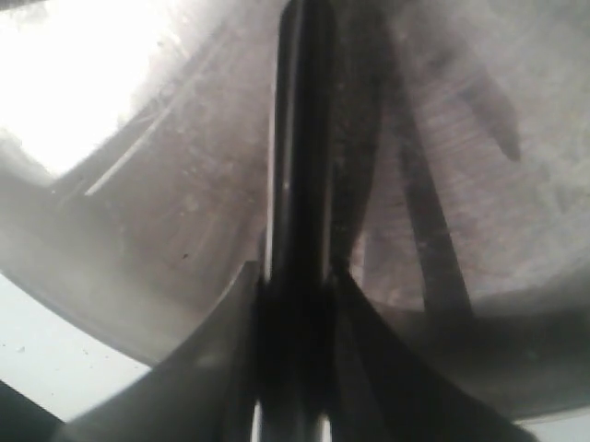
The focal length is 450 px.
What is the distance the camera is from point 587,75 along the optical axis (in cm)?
9.9

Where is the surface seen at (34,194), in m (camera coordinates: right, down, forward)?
(-0.078, -0.001, 0.138)

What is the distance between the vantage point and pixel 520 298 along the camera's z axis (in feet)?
0.402

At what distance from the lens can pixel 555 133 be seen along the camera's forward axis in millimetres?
106

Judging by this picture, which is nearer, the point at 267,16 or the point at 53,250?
the point at 267,16

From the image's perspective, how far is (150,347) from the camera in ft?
0.521

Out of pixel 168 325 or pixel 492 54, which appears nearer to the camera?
pixel 492 54

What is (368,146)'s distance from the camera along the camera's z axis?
0.362ft

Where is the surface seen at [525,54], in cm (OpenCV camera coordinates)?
(5.0, -3.2, 10.0)

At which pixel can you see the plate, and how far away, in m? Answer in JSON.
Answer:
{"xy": [165, 212], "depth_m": 0.135}

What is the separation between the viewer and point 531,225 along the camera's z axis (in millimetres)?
117

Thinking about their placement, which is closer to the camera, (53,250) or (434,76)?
(434,76)

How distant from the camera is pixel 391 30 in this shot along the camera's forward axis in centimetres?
10.3

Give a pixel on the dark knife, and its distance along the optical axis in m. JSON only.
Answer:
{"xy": [300, 137], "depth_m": 0.104}

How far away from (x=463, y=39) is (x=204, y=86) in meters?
0.062

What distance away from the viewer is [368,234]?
0.400 feet

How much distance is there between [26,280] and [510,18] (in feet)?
0.537

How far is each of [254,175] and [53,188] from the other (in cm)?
6.2
